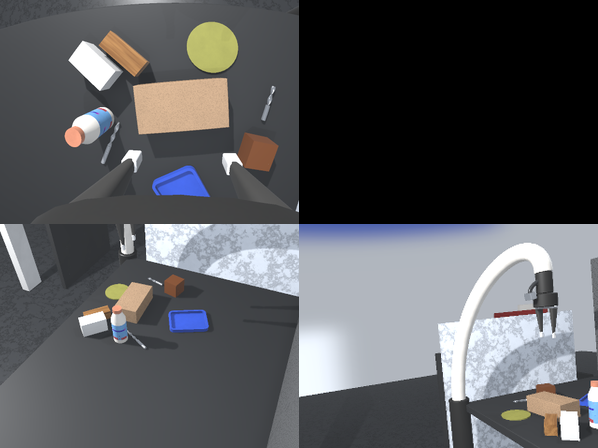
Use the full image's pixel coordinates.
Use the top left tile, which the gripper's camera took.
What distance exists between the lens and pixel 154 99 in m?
0.35

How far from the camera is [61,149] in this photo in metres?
0.46

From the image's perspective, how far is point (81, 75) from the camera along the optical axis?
0.42 m

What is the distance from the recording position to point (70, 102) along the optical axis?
433mm

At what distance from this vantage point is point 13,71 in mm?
444

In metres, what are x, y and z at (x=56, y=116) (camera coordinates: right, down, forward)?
(-0.221, 0.011, 0.446)

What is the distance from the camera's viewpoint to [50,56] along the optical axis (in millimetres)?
421

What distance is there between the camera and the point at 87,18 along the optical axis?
0.39 meters

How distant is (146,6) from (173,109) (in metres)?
0.22

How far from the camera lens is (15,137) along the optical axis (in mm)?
480

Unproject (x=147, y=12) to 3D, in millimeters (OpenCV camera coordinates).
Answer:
(-9, -199, 374)

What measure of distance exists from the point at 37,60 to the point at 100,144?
251 millimetres

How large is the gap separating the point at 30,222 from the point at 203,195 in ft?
1.91

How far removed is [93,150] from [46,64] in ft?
0.75

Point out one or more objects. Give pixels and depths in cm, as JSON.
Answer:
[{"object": "cube", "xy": [257, 152], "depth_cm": 33.8}, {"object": "coaster", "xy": [212, 47], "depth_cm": 36.5}, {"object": "block", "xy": [123, 54], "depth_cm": 36.3}, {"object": "bottle", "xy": [89, 127], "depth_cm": 32.0}, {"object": "box", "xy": [182, 105], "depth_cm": 34.2}]
